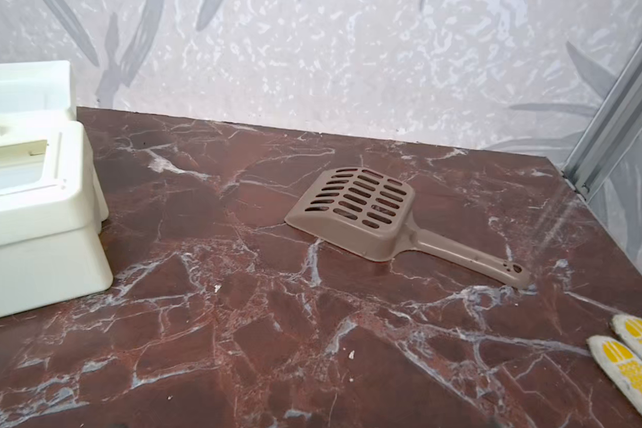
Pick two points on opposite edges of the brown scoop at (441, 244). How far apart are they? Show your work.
Physical span ≈ 19.4 cm
Opposite edges: (308, 188), (529, 281)
Span in the image = √((529 − 308)² + (281 − 188)²) = 240 px
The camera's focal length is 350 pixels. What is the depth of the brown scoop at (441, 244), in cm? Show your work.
Depth = focal length × physical span / span in the image = 350 × 19.4 / 240 = 28.3 cm
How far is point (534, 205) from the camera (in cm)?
34.9
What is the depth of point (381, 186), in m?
0.31
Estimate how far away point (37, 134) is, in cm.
22.6
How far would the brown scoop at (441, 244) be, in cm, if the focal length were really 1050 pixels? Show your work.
Depth = focal length × physical span / span in the image = 1050 × 19.4 / 240 = 84.9 cm
